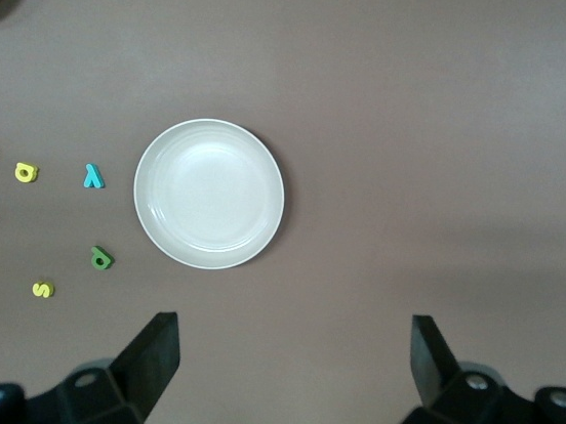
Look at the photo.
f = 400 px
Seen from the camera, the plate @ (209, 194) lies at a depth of 53 centimeters.
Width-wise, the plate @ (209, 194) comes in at 20 centimeters.
